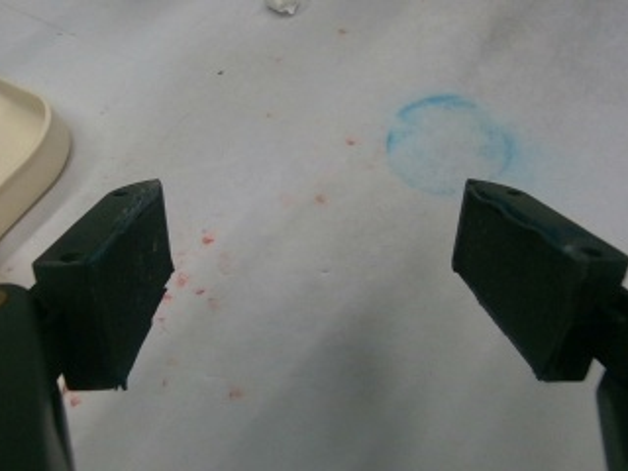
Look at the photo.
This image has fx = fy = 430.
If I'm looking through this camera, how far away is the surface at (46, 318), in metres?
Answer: approximately 0.070 metres
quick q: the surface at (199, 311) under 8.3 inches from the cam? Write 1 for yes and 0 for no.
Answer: 1
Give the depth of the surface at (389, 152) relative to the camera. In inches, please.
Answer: approximately 6.5 inches
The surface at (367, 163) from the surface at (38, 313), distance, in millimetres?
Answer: approximately 124 millimetres
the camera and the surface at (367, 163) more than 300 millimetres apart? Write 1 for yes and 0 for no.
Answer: 0
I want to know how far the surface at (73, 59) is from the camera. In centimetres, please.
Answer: approximately 23.9 centimetres
